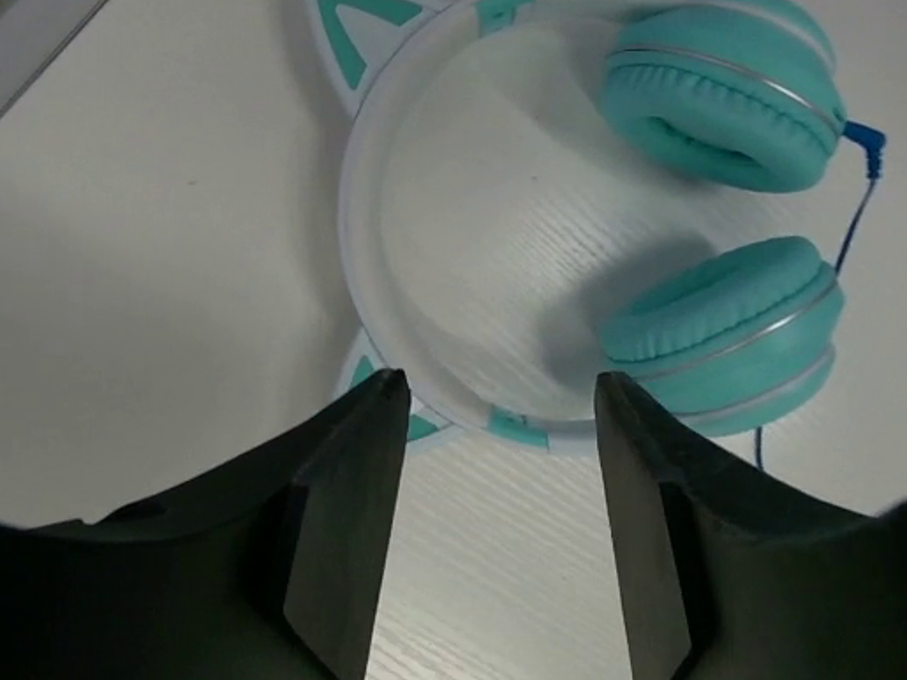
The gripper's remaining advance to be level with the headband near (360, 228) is 3.6 inches.
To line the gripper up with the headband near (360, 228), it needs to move 2.0 inches left.
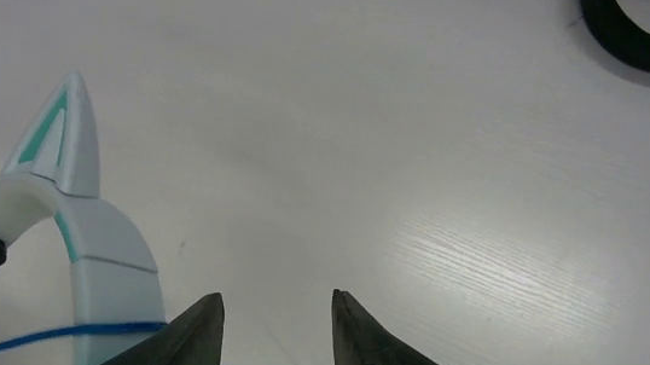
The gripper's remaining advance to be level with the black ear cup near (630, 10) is 12.6 inches.
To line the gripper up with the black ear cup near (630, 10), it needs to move 11.4 inches right.
